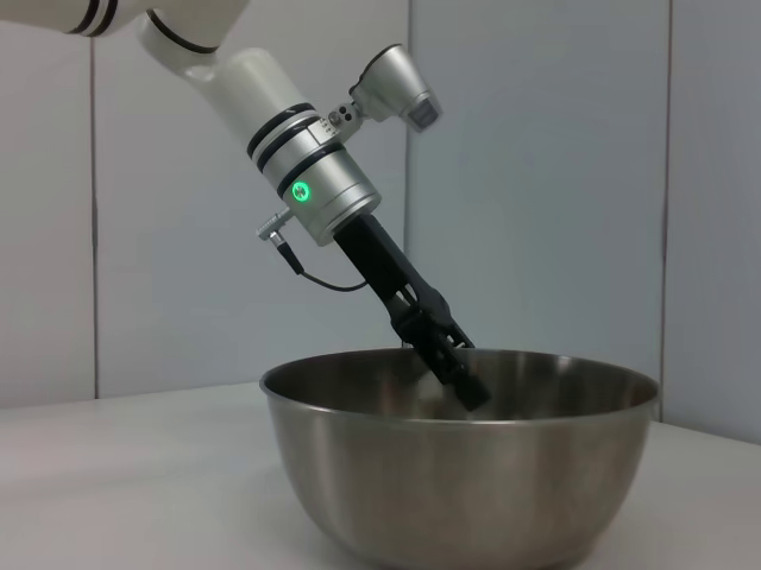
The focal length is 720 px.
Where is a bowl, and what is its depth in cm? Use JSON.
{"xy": [421, 483], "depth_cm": 32.2}
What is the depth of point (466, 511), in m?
0.323
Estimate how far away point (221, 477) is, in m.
0.523
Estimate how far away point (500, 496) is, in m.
0.320
